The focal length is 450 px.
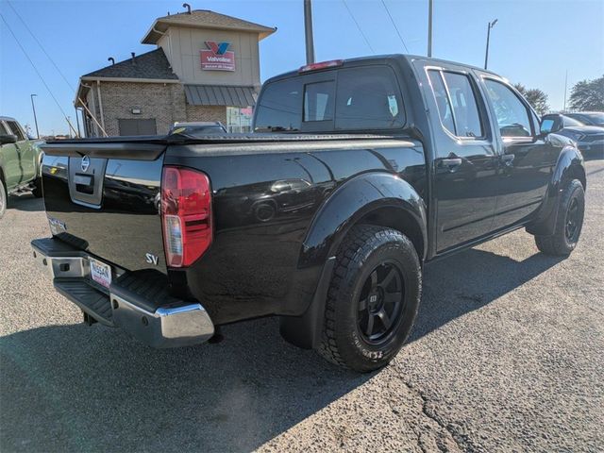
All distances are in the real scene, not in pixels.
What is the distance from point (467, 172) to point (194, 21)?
21503 millimetres

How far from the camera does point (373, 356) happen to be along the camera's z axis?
2729 mm

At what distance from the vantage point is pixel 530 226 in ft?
16.3

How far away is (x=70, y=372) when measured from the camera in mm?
2805

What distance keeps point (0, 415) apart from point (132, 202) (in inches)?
53.4

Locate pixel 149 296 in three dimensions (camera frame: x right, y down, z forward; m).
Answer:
(-0.69, 0.32, 2.05)

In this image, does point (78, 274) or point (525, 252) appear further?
point (525, 252)

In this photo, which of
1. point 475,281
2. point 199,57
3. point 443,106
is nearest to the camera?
point 443,106

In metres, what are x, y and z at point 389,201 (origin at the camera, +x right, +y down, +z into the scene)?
(0.53, -0.15, 2.78)

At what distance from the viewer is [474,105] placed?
12.5 feet

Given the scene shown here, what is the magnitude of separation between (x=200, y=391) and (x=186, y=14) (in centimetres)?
2311

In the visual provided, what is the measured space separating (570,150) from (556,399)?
350 centimetres

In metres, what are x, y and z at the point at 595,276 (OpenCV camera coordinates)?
(2.92, 0.50, 4.53)

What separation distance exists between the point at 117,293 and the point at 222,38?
22.9 m

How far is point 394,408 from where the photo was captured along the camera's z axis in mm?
2459

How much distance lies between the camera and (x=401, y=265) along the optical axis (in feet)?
9.39

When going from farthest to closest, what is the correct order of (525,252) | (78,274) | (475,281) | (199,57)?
1. (199,57)
2. (525,252)
3. (475,281)
4. (78,274)

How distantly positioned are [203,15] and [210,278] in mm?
23595

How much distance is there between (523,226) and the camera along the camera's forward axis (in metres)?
4.59

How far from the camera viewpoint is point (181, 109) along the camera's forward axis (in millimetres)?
22078

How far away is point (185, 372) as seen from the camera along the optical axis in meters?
2.84

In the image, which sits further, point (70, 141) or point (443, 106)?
point (443, 106)

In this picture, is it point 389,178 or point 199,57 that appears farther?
point 199,57
